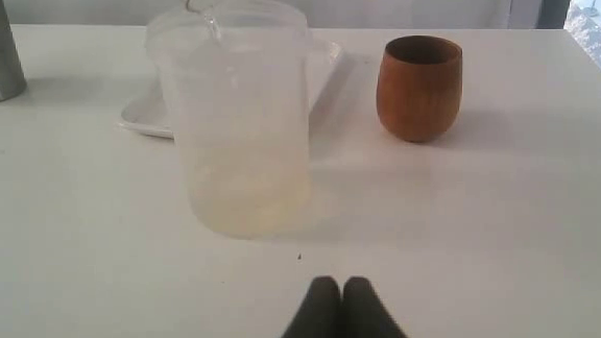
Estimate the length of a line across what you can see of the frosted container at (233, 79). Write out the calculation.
Real span ≈ 8.7 cm
Edges: (172, 127), (308, 111)
Apparent span = √((308 - 172)² + (127 - 111)²) = 137 px
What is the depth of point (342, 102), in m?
0.541
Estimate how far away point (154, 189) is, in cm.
41.9
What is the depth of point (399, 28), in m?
0.756
